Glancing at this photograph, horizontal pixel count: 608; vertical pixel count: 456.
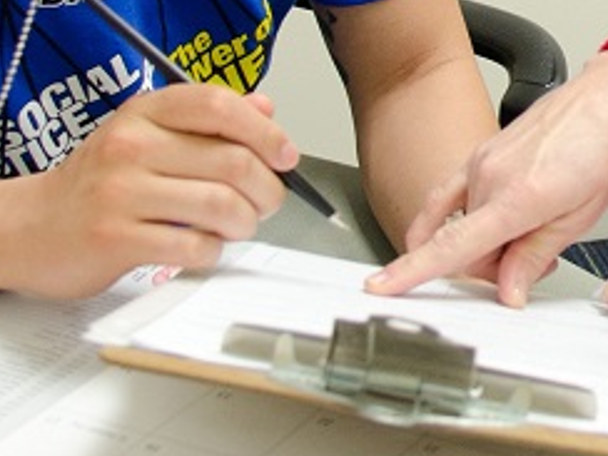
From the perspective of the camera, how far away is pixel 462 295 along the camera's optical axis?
0.80 meters

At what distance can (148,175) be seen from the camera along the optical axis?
0.76 m

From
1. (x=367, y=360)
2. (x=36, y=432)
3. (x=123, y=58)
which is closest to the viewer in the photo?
(x=367, y=360)

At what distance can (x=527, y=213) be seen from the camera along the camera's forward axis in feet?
2.69

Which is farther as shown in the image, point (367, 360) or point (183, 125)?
point (183, 125)

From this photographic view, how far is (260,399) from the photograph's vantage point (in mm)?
743

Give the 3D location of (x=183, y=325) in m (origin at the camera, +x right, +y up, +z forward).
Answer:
(-0.05, -0.04, 0.68)

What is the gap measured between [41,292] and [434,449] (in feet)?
0.76

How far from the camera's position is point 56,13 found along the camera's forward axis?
3.24 ft

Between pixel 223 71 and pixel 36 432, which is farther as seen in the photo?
pixel 223 71

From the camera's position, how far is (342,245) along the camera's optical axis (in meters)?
1.03

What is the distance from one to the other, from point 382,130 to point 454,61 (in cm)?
8

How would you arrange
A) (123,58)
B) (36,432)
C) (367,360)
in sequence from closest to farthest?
(367,360), (36,432), (123,58)

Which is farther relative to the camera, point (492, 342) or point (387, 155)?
point (387, 155)

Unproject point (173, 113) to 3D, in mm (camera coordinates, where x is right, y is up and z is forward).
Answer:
(-61, 54, 766)

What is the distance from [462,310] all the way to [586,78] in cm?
23

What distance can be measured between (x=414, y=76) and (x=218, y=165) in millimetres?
417

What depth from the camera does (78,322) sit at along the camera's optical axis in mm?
830

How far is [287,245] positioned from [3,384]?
252 millimetres

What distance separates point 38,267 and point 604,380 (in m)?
0.29

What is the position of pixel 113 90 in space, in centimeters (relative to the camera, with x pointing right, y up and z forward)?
(-12, 9, 104)

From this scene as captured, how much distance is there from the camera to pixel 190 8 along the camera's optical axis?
41.9 inches

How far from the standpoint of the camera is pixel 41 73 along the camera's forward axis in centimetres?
102
